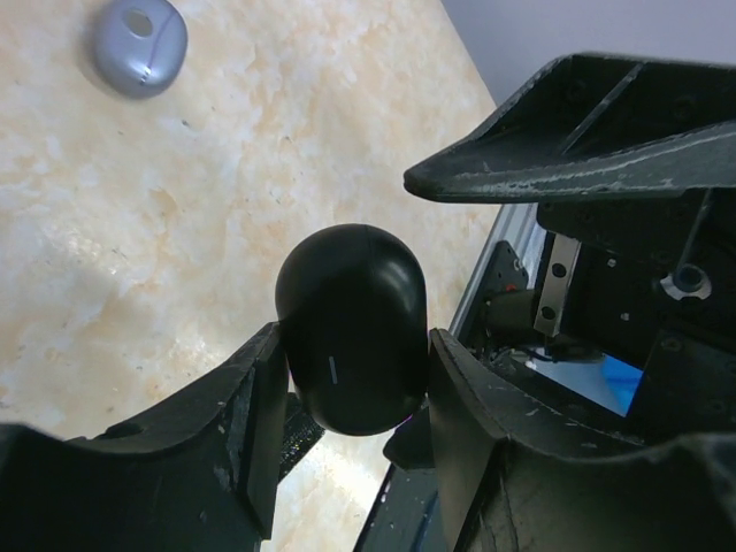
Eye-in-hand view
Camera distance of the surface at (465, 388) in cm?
I'd estimate 9.7 centimetres.
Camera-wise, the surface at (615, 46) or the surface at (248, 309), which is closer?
The surface at (248, 309) is nearer.
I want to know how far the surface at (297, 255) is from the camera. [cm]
12.3 centimetres, roughly.
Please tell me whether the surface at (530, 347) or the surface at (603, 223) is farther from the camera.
The surface at (530, 347) is further away.
